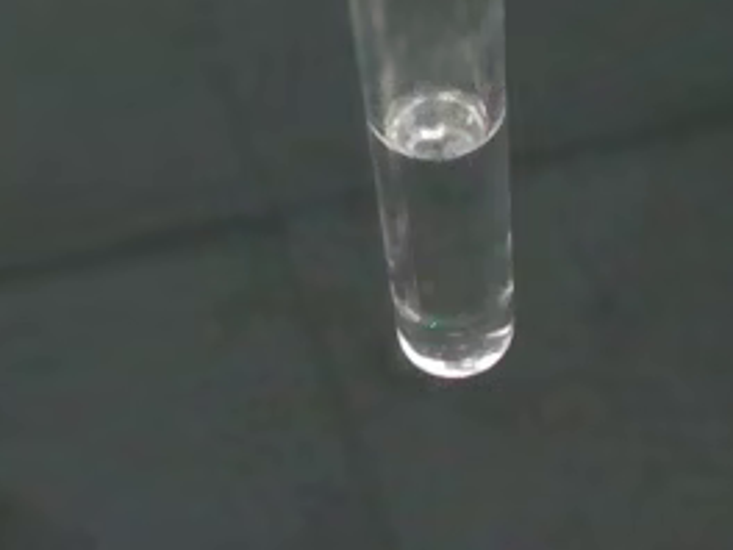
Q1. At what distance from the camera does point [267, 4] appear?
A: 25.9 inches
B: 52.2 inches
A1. A

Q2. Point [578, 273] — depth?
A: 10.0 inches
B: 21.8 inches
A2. B

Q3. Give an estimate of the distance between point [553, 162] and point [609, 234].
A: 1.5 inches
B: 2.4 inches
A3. A

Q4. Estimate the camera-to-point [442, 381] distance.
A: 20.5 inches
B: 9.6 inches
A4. A

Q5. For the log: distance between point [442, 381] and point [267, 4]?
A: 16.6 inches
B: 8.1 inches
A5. B

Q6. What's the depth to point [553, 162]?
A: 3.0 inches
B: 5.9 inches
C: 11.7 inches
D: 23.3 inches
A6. D

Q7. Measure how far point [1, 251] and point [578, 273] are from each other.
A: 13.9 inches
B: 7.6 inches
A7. B

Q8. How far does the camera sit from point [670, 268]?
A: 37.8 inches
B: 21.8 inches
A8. B

